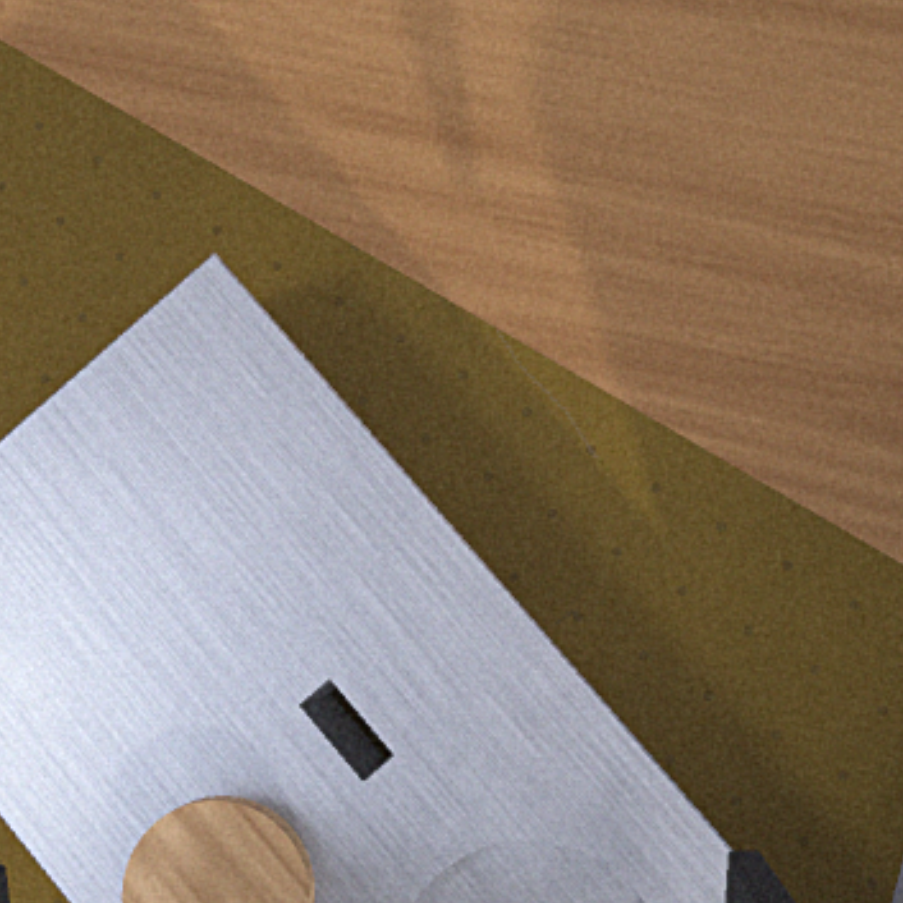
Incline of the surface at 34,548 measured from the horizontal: 0°
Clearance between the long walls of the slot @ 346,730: 0.8cm
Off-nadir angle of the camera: 8°
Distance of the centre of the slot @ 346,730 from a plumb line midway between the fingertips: 2.6cm
